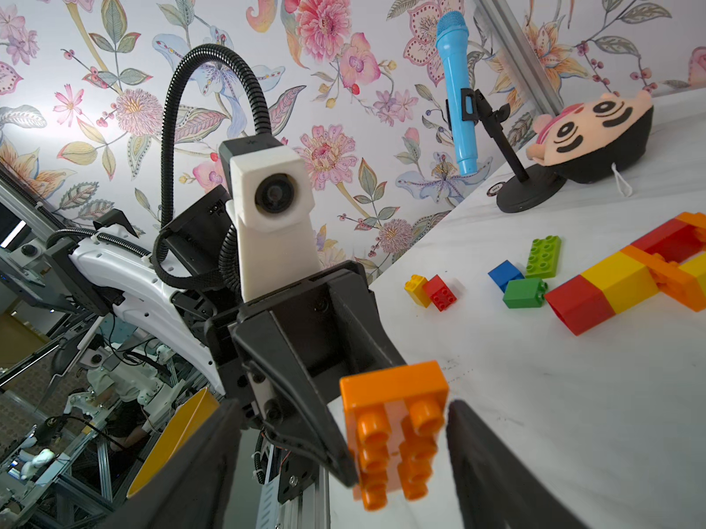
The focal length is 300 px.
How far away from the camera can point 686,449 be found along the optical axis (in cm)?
20.3

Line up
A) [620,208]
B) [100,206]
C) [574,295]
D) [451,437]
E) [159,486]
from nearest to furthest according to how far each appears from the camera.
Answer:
[159,486], [451,437], [574,295], [620,208], [100,206]

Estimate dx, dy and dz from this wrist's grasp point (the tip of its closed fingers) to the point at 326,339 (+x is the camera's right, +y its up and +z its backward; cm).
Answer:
(-1.3, 0.8, -7.2)

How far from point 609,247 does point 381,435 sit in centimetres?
38.3

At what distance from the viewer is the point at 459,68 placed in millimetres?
437

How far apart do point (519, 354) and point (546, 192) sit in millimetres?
270

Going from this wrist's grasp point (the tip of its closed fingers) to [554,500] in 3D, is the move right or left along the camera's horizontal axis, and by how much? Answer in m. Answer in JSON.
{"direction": "right", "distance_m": 0.041}

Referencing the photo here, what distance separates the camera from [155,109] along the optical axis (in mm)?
588

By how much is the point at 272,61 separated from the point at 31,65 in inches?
17.84

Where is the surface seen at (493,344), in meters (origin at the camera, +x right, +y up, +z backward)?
(0.166, -0.088, -0.361)

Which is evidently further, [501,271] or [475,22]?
[475,22]

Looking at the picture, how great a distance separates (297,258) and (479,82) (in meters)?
0.71

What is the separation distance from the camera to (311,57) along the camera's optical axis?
0.63 metres

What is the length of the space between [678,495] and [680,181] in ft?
1.00

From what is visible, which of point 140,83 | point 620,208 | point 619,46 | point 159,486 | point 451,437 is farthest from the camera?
point 140,83

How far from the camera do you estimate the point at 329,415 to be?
0.346 ft

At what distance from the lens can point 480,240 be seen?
0.53 m

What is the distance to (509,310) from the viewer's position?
1.247ft

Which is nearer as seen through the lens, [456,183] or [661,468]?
[661,468]

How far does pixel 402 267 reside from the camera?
66.8 centimetres

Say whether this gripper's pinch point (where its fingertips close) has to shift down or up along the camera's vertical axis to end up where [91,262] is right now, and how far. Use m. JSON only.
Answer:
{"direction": "up", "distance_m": 0.049}

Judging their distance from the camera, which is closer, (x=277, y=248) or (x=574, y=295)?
(x=277, y=248)

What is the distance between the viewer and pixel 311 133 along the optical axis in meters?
0.67

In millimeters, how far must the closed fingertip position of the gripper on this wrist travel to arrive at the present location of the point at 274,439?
67

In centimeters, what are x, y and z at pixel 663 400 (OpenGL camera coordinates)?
(22.4, -9.1, -22.6)

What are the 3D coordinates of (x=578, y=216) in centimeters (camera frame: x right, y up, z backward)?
(30.1, 6.1, -40.5)

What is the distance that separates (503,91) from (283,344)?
2.557 ft
